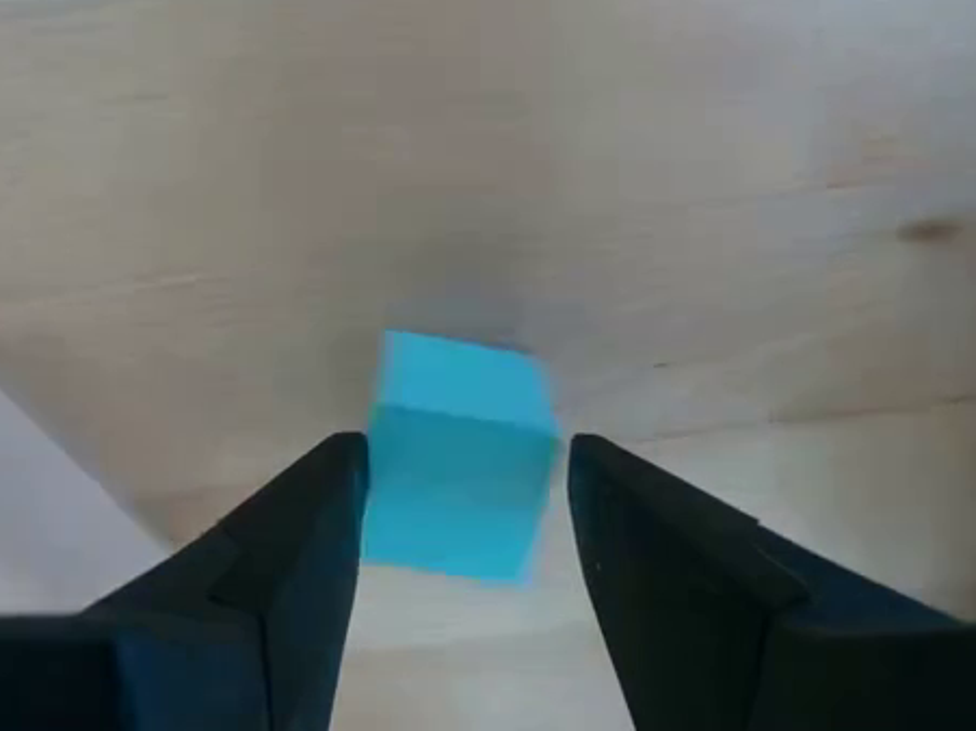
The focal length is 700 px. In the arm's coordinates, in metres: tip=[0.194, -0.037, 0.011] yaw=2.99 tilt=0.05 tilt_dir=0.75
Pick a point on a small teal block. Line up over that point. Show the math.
Small teal block: at (462, 427)
Going straight down, the gripper lands at: (478, 456)
Error right in the image ≈ -0.002 m
Error up in the image ≈ 0.009 m
Image right, in the arm's axes = (cos(yaw), sin(yaw)) = (cos(2.99), sin(2.99)) = (-0.989, 0.151)
Image up, in the arm's axes = (-sin(yaw), cos(yaw)) = (-0.151, -0.989)
Move = error right × image right + error up × image up = -0.002 × (-0.989, 0.151) + 0.009 × (-0.151, -0.989) = (0.001, -0.009) m
New position = tip + move = (0.194, -0.037) + (0.001, -0.009) = (0.195, -0.046) m
Length of the move = √(0.001² + (-0.009)²) = 0.009 m
Lined up to begin with (within 0.02 m)? 0.009 < 0.02, so yes
